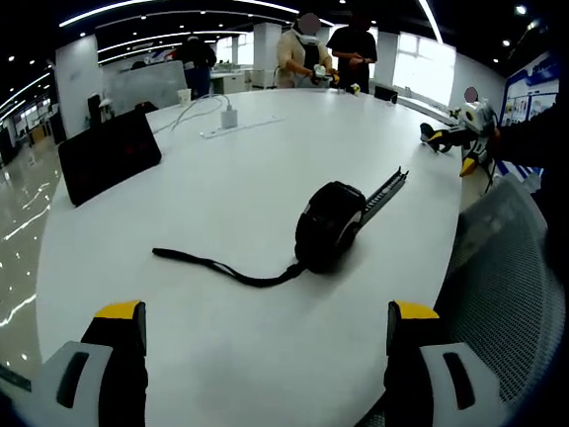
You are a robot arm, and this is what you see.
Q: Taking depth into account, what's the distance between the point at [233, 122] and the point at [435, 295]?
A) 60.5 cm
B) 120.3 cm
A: A)
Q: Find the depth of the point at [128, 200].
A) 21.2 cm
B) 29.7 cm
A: B)
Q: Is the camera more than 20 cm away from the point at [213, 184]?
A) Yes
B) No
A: A)
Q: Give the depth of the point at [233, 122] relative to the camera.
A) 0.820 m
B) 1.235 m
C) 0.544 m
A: C)
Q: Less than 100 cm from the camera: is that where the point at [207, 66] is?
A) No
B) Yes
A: A)
